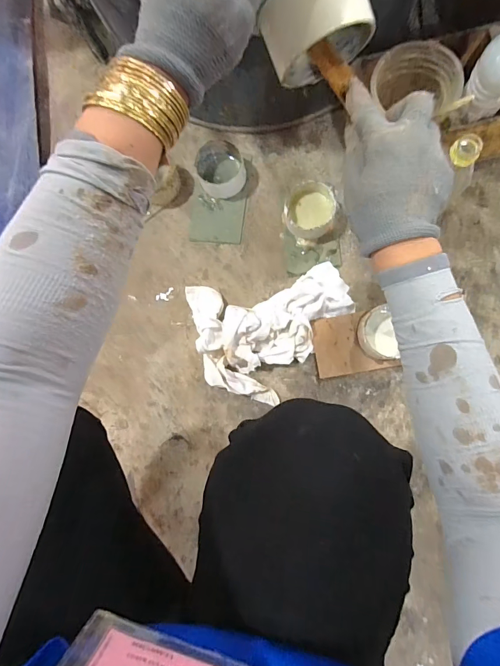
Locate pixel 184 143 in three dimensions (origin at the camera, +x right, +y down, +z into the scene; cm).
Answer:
(-12.0, -34.9, 66.8)

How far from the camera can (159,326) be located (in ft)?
2.130

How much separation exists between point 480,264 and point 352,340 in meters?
0.247

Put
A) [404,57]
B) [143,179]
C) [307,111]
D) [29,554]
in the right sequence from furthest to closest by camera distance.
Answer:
1. [307,111]
2. [404,57]
3. [143,179]
4. [29,554]

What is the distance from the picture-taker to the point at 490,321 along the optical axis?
57.4 centimetres

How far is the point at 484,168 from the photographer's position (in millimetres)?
599

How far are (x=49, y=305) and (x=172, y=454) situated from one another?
47.4 centimetres

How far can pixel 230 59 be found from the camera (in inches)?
9.33

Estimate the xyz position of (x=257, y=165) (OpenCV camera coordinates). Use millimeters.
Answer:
(15, -303, 654)

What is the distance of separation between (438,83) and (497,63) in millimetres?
94

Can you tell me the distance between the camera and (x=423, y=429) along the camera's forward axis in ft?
0.904

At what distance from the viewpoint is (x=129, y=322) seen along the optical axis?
65.7 cm

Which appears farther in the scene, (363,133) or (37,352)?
(363,133)

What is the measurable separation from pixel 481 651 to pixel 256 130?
73.2 centimetres

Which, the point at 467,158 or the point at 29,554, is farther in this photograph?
the point at 467,158

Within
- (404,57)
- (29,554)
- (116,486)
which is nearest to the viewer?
(29,554)

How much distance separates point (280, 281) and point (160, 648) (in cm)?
50.7

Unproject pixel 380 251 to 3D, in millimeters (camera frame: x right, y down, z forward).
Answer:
(106, -66, 287)

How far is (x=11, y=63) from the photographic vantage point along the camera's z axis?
74.9 cm

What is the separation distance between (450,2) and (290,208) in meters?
0.469

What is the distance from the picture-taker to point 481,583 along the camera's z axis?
215mm

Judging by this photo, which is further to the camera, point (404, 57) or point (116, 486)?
point (404, 57)

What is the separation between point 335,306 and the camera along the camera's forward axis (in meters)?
0.597
